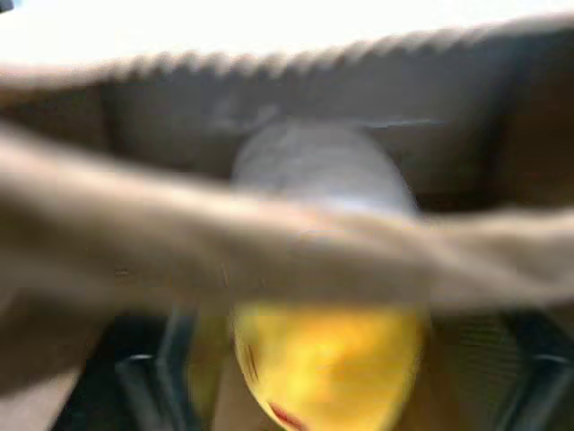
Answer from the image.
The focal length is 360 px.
* **nearer item, the surface at [533, 250] vs the yellow-and-white egg toy at [326, 359]:** The yellow-and-white egg toy at [326, 359]
* **range the yellow-and-white egg toy at [326, 359] to the surface at [439, 280]:** 0.036 meters
* **the surface at [334, 409] camera depth:** 0.068 meters
* **the surface at [439, 280] distance to camera:** 0.084 meters
